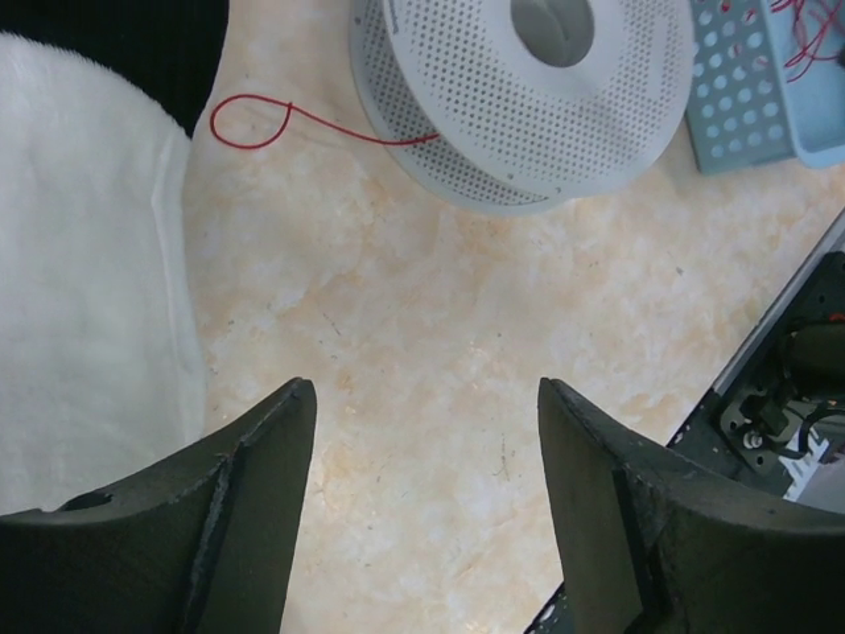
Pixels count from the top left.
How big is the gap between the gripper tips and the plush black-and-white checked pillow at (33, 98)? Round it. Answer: My estimate: 14 centimetres.
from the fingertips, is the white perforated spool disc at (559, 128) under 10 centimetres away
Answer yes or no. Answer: no
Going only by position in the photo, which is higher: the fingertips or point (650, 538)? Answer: The fingertips are higher in the photo.
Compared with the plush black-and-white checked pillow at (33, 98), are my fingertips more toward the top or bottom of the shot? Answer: The fingertips are nearer the bottom of the shot than the plush black-and-white checked pillow at (33, 98).
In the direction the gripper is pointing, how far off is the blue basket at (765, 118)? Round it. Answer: The blue basket: 26 centimetres.
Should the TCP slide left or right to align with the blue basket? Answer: The blue basket? right.
